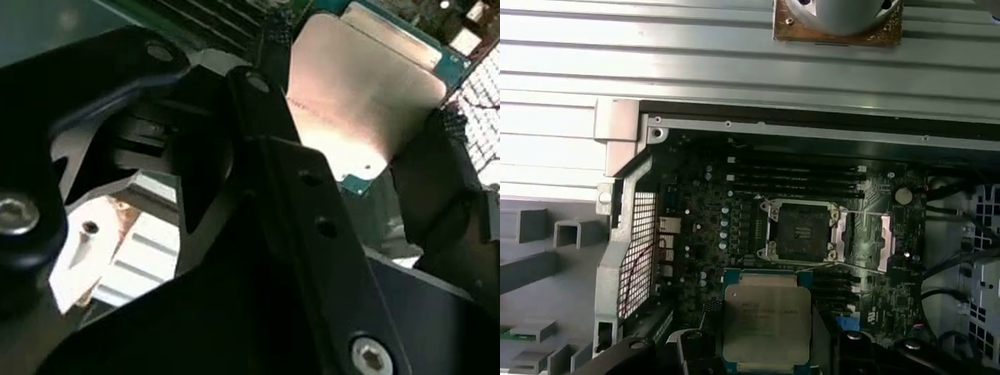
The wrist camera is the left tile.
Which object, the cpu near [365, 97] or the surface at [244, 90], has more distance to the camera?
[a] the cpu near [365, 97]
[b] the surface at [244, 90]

[a] the cpu near [365, 97]

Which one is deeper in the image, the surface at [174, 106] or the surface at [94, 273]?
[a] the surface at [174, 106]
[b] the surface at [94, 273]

[b] the surface at [94, 273]

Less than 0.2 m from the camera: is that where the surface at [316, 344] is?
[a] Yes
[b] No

[a] Yes

